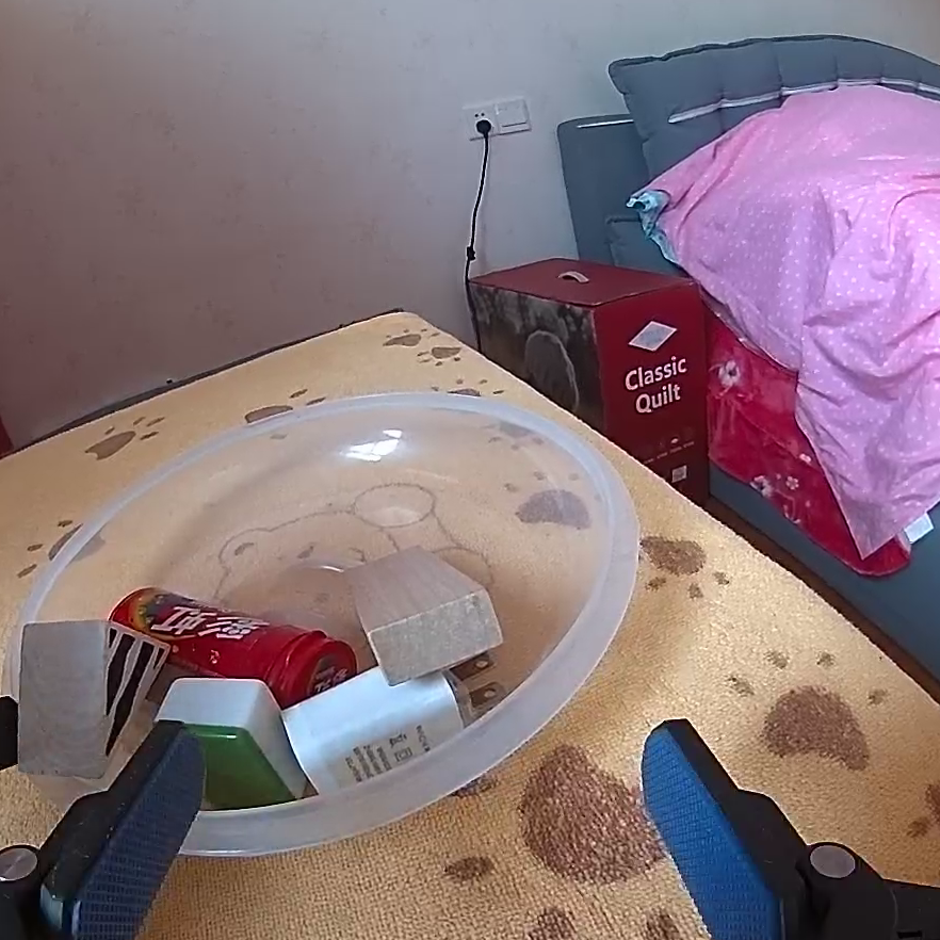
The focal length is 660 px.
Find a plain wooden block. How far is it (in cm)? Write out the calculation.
Pixel: (425, 618)
Edge pixels: (365, 631), (483, 588)
Apparent span = sqrt((483 - 365)**2 + (631 - 588)**2) = 126 px
Real span ~ 2.9 cm
Distance from the camera = focal length * real span / apparent span = 660 * 2.9 / 126 = 15.2 cm
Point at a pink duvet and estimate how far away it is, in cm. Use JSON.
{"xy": [893, 243], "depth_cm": 72.1}
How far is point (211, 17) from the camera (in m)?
1.093
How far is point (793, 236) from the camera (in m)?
0.919
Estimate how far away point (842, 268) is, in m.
0.819
